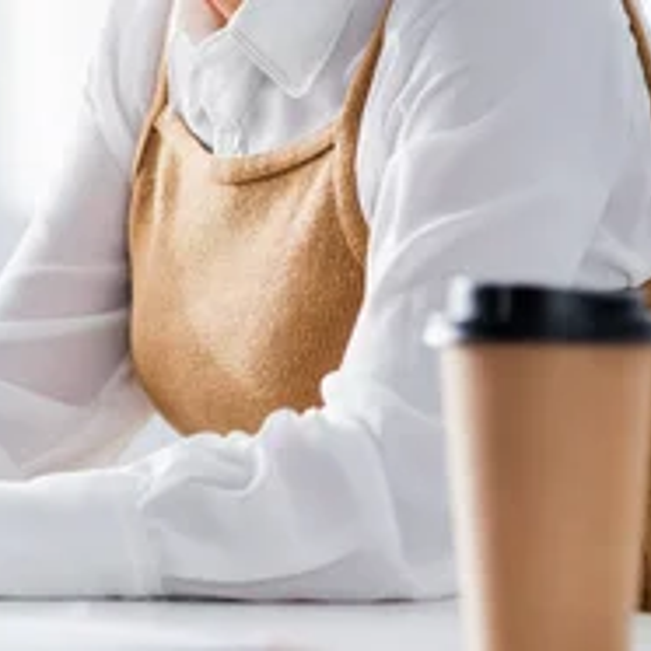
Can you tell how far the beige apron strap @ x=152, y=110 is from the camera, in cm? 261
